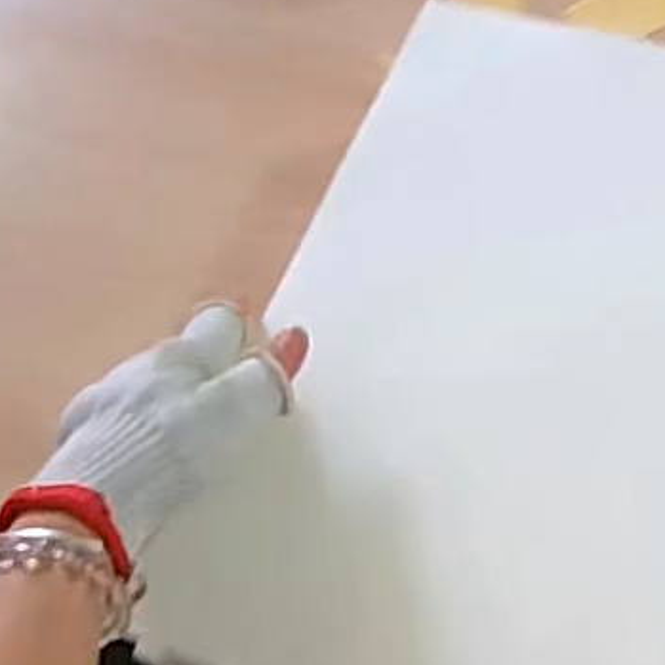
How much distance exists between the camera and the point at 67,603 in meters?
0.400

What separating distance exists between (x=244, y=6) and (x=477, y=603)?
0.470m

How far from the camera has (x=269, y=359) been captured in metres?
0.482

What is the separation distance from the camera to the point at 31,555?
402 mm

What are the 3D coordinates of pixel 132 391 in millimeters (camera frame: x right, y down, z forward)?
(-79, 23, 458)

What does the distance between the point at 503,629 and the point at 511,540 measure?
0.042 m

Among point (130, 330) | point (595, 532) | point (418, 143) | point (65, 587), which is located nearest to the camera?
point (65, 587)

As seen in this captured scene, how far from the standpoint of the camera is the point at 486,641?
477 mm

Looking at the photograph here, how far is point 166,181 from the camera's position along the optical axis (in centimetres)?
73.7

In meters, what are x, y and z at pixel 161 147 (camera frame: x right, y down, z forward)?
(-0.113, -0.123, 0.747)

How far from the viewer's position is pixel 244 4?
78.7 cm

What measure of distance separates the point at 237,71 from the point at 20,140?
0.499 feet

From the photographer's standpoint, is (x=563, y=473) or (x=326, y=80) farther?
(x=326, y=80)

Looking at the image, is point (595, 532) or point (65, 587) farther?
point (595, 532)

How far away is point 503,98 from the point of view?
593mm

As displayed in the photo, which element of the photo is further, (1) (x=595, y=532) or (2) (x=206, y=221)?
(2) (x=206, y=221)

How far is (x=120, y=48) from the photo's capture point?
784mm

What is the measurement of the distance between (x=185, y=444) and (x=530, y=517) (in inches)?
6.49

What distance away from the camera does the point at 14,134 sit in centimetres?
77.0

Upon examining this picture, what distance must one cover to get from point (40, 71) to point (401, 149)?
1.060 ft

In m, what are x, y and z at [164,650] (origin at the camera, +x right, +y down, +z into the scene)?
(-0.071, 0.135, 0.502)

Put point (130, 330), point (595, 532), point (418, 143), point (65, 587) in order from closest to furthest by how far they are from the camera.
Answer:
1. point (65, 587)
2. point (595, 532)
3. point (418, 143)
4. point (130, 330)

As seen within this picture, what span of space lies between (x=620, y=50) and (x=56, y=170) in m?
0.375
